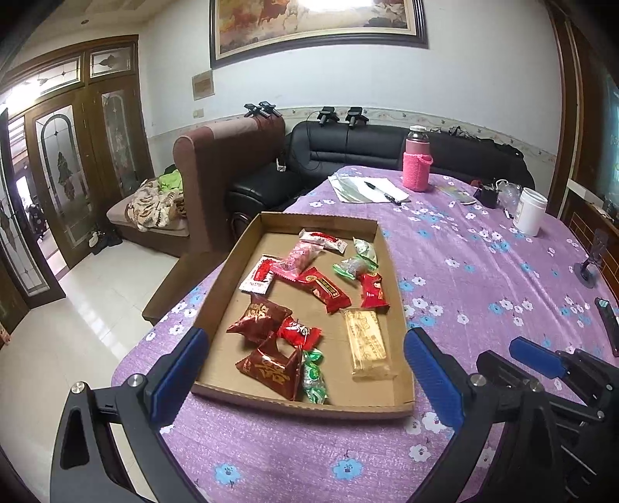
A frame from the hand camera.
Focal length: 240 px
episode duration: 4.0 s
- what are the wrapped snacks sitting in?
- a shallow cardboard box
- i need the depth for the pen at (390, 198)
Roughly is fine.
- The camera is 54 cm from the pen at (390, 198).
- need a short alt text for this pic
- Robot grippers over a table with a box of snacks
- what is distance of the shallow cardboard tray at (248, 248) to the camera
Roughly is fine.
- Roughly 35 cm.
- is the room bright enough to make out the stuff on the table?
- Yes, the room is well lit and the items on the table are easy to see.
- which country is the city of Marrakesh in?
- Morocco
- which is deeper the pink-sleeved bottle at (417, 165) or the spot at (241, 425)
- The pink-sleeved bottle at (417, 165).
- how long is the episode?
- 4.0 s
